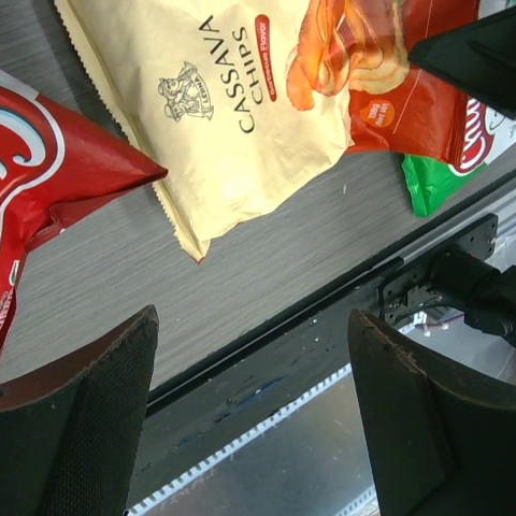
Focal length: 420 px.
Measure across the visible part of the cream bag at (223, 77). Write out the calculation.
Physical span: about 13.7 cm
Edges: (124, 132), (326, 22)
Apparent span = sqrt((326 - 124)^2 + (132 - 22)^2) = 230 px
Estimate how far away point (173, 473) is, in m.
0.451
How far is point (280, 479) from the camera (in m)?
0.570
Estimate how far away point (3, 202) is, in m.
0.219
